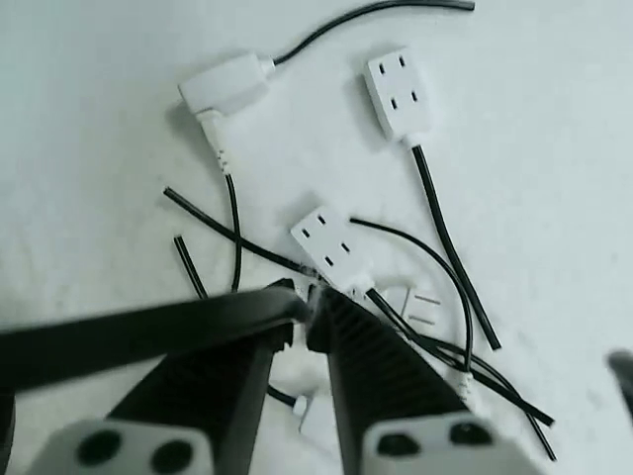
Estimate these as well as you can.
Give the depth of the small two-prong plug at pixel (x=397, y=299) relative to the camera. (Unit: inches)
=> 10.5
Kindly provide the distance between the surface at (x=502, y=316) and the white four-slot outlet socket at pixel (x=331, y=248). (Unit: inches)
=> 4.3
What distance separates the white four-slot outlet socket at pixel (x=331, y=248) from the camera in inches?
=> 10.1
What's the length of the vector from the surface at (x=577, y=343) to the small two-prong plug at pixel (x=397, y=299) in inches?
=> 4.2
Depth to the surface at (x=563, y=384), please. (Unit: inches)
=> 10.3
